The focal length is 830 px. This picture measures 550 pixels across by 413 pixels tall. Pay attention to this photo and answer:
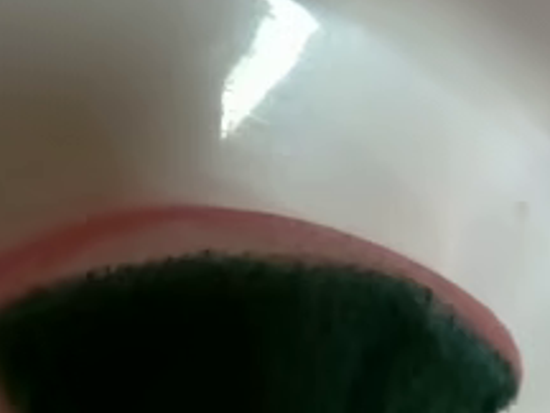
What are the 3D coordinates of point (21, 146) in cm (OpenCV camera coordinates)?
(-2.7, -0.6, 8.7)

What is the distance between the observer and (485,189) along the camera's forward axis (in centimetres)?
9.7

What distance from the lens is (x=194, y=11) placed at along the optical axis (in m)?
0.090

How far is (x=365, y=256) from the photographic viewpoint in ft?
0.313

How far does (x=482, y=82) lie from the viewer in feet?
0.313

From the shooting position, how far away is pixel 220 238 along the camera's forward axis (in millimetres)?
91

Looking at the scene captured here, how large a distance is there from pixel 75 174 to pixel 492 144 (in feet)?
0.154

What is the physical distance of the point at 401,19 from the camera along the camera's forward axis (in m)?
0.093

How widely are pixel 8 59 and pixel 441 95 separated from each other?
47mm

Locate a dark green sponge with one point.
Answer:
[250, 409]

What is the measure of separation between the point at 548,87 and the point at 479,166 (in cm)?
1.2

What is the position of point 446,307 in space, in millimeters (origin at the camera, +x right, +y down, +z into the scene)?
(20, 12, 98)

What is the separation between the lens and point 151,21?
0.089 meters

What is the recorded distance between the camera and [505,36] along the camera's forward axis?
0.094 metres
